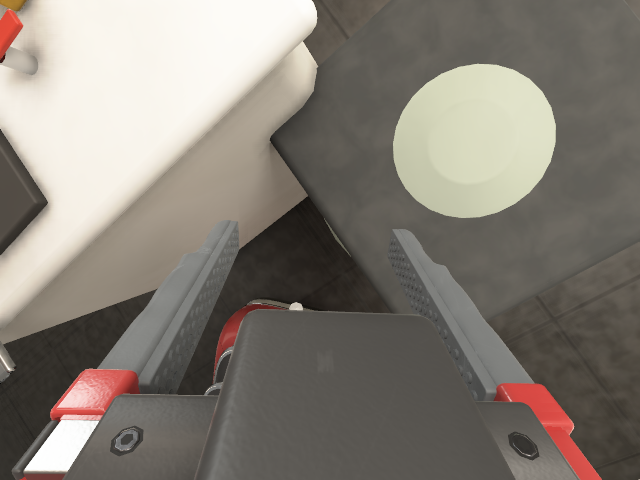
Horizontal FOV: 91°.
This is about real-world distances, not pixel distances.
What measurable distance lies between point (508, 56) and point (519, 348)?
88.5 cm

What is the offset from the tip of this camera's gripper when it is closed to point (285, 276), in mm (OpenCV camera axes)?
(-120, 130, 943)

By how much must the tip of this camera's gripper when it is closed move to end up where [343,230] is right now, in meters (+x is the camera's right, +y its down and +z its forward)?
(0.036, -0.013, 0.271)

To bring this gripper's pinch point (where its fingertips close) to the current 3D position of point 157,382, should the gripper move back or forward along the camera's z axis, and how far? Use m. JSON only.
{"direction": "back", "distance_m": 0.093}

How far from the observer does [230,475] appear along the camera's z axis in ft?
0.093

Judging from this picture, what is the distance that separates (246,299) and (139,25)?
97.3 centimetres

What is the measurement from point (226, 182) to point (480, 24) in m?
0.399

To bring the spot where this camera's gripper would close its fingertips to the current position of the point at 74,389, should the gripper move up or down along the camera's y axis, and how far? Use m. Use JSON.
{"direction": "down", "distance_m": 0.032}

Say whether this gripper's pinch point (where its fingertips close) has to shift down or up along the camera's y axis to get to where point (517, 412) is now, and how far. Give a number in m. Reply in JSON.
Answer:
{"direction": "down", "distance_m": 0.034}

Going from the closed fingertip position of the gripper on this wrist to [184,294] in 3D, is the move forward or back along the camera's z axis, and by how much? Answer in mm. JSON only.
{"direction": "back", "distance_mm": 66}

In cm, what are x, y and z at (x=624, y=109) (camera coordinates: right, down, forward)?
(33.6, -14.4, 34.4)

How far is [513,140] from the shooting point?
0.366m

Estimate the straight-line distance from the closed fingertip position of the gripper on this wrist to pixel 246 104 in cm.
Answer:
24.8

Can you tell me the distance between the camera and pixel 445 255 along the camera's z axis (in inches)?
16.12

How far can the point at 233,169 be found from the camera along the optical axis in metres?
0.474

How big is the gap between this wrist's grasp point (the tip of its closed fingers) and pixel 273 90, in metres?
0.255

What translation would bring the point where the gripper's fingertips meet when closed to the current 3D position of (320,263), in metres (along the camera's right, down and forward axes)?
(0.004, 0.081, 0.905)

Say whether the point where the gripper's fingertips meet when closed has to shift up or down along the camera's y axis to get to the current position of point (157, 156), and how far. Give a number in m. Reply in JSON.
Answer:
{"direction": "up", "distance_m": 0.081}

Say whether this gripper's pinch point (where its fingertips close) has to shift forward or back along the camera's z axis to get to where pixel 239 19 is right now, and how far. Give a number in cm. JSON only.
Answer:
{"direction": "forward", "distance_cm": 9.8}

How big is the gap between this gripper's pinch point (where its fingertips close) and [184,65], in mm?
231
